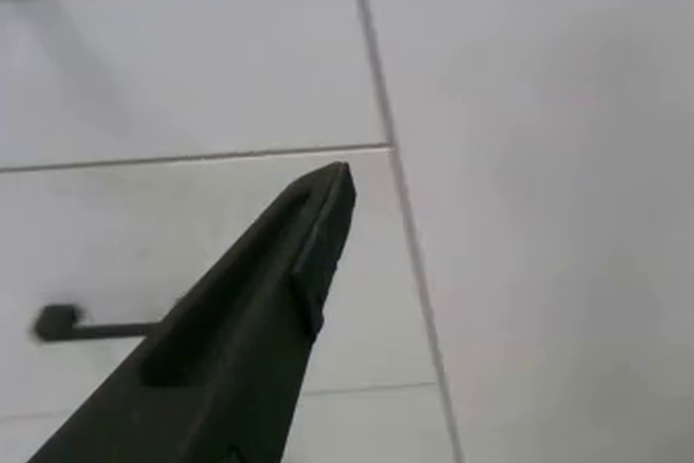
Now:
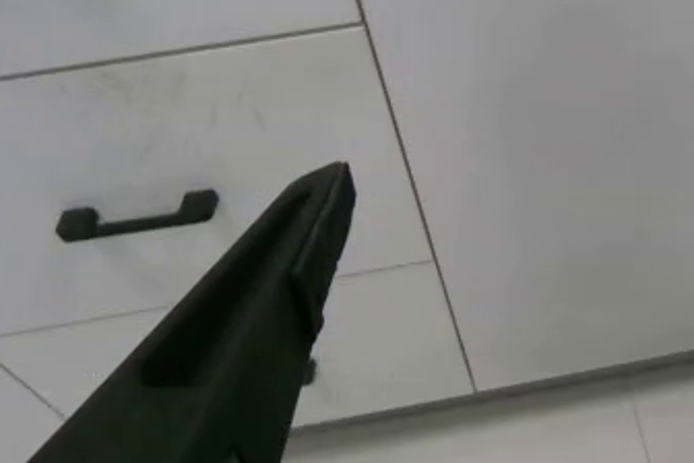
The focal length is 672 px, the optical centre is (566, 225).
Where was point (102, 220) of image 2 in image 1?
[88, 320]
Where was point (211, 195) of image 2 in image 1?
hidden
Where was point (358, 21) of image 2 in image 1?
[385, 142]
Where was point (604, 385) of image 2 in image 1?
out of view
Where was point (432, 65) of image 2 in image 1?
[462, 194]
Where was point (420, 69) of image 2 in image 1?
[448, 197]
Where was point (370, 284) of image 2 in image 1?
[370, 403]
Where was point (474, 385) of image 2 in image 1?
out of view
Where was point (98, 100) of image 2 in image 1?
[94, 200]
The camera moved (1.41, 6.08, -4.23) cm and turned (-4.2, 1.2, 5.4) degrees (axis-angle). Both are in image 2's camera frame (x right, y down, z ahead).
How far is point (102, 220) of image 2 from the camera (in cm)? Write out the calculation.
Same point in image 1: (88, 320)
Lens distortion: small
Corrected for the turn = (88, 320) rotated by (4.2, -1.2, -5.4) degrees = (80, 317)
Disparity in y = 317 − 220 = 97 px
Pixels from centre = 317 − 225 = 92 px
Depth = (focal length × move down − pixels from centre × move ahead) ÷ disparity = (672 × 6.08 − 92 × (-4.23)) ÷ 97 = (4085.76 − (-389.16)) ÷ 97 = 4474.92 ÷ 97 = 46.1 cm
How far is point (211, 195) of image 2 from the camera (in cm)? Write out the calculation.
Same point in image 1: hidden, so can't triangulate
Estimated depth ≈ 45.5 cm
